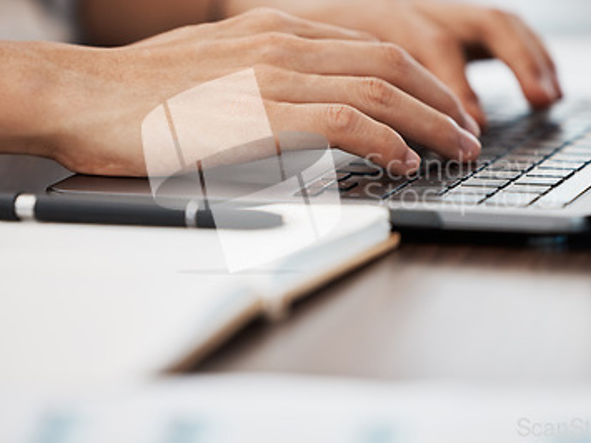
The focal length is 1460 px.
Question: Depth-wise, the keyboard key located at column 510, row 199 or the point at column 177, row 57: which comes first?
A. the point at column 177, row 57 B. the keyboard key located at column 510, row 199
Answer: B

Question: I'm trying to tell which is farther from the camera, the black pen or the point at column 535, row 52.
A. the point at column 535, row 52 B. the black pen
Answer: A

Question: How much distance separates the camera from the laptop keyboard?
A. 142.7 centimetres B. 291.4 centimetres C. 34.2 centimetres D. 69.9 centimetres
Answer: D

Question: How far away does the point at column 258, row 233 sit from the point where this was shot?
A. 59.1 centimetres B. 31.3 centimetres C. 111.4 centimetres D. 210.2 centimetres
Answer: A

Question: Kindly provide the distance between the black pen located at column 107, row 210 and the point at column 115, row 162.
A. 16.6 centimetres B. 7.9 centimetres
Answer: B

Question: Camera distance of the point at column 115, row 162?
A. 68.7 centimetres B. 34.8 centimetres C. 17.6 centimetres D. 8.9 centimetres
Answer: A

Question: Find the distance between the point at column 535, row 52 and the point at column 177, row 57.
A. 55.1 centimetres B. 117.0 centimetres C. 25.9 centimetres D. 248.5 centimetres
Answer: C

